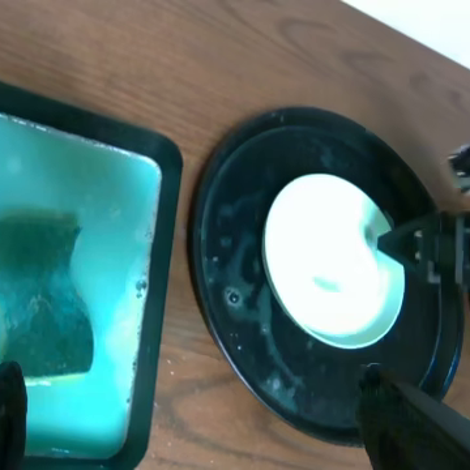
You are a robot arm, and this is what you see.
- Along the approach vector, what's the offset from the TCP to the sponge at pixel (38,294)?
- 20.1 centimeters ahead.
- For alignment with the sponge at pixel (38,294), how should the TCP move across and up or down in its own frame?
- The sideways and vertical offset from the gripper's axis to the sponge at pixel (38,294) is 11.8 centimeters to the left and 11.2 centimeters down.
